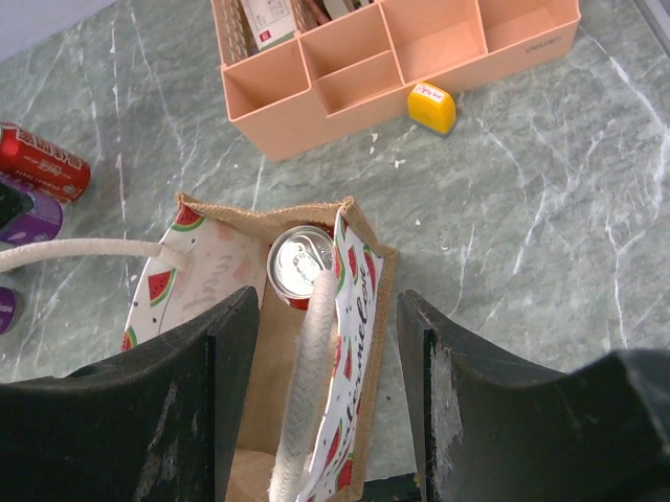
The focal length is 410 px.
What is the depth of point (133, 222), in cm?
50.0
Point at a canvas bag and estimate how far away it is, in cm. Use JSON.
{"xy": [224, 241], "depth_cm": 34.5}
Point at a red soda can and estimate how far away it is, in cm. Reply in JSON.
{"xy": [300, 253], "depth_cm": 29.5}
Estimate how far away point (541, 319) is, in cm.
34.4
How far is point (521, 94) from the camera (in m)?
0.399
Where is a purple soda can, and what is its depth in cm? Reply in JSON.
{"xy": [7, 297], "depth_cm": 50.6}
